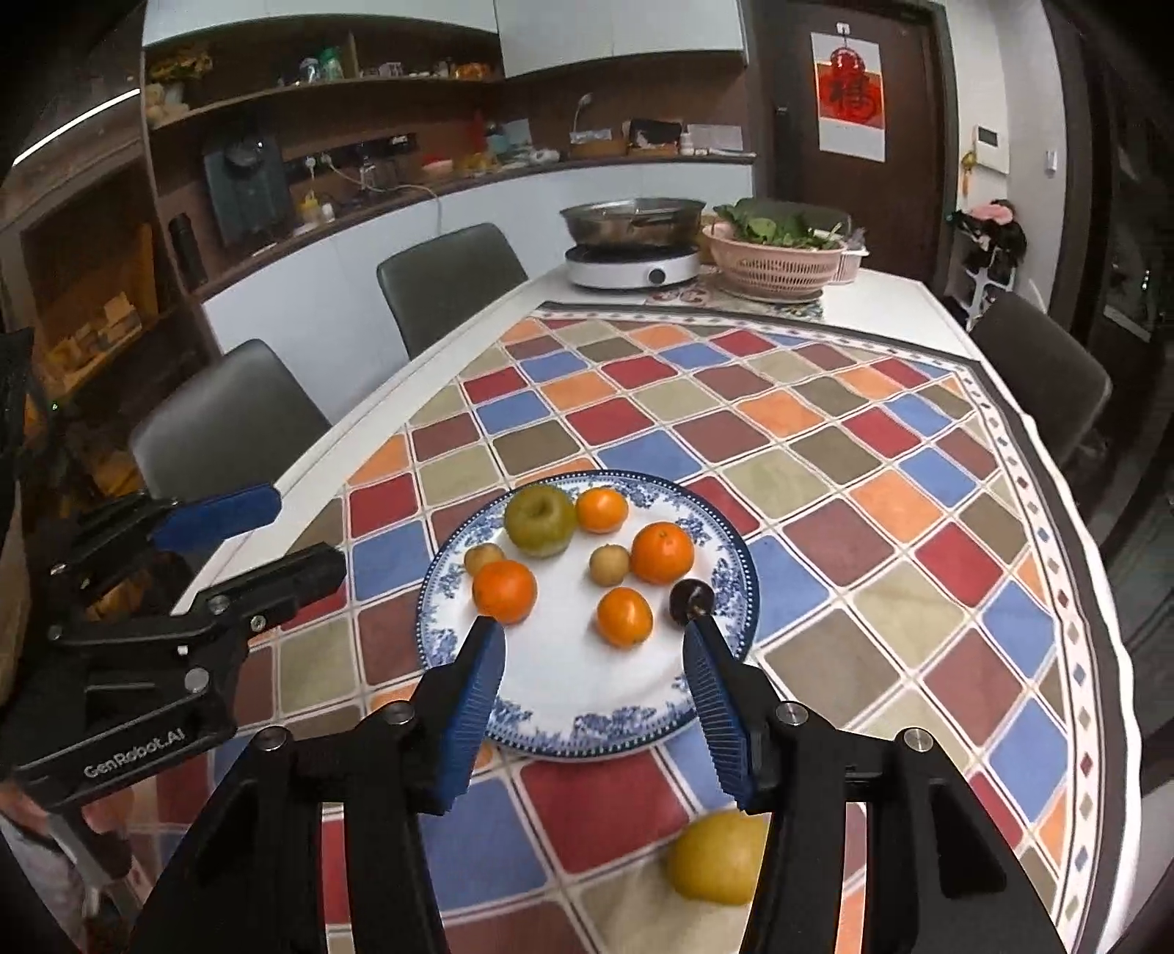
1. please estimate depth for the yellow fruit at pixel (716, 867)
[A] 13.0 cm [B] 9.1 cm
A
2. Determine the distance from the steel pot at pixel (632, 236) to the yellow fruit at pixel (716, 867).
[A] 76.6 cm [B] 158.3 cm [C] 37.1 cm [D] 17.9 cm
A
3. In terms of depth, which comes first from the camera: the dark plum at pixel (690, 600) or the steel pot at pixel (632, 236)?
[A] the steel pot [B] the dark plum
B
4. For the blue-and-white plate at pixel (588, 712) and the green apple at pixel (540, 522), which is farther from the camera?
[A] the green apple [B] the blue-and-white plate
A
